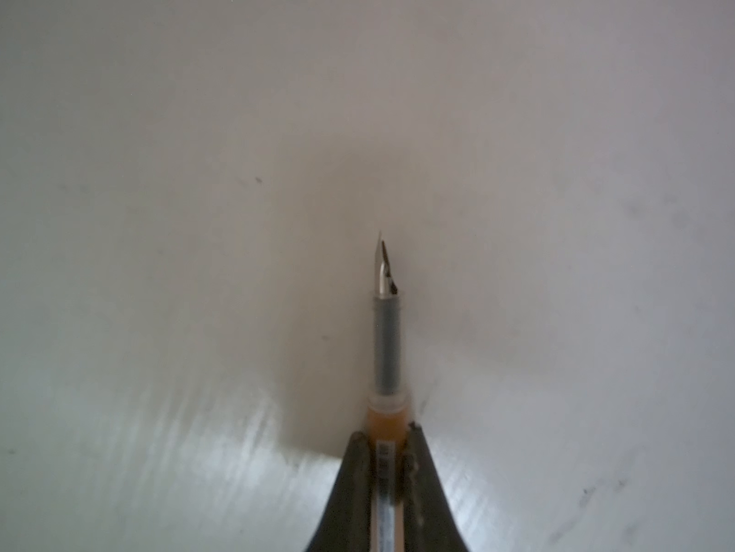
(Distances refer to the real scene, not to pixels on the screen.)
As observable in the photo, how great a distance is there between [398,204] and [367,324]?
3.4 cm

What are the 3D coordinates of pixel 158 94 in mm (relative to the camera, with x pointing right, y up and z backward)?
(-52, 42, -80)

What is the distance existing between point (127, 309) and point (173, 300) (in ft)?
0.038

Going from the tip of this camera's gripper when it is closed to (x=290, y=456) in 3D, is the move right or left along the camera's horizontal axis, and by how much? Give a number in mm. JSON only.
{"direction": "left", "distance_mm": 30}

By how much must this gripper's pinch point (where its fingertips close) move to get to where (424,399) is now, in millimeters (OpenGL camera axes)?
(12, 14, -3)

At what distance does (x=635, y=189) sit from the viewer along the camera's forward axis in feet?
0.289

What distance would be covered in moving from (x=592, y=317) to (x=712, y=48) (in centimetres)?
8.2

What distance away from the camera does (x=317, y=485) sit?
100mm

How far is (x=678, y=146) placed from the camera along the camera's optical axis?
0.286 ft

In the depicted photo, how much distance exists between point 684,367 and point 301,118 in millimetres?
143

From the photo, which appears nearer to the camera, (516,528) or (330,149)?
(330,149)

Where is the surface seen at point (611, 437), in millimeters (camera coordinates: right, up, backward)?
(84, -52, -100)

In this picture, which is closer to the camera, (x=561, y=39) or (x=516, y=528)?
(x=561, y=39)

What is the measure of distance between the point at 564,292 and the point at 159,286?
11.7 centimetres

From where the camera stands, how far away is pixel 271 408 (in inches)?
3.74

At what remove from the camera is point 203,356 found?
3.56 inches

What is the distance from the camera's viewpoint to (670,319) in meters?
0.094

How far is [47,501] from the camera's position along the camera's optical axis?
9.3cm

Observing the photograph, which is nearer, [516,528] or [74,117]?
[74,117]

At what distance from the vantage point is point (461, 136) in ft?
0.277

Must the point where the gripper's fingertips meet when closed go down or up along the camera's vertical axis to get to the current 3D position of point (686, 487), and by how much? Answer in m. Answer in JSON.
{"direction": "down", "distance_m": 0.022}

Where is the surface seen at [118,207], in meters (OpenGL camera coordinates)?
(-0.063, 0.016, -0.083)

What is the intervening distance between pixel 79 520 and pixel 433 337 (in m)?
0.114

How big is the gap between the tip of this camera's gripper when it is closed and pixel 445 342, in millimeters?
37

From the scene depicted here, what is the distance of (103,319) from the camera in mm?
87
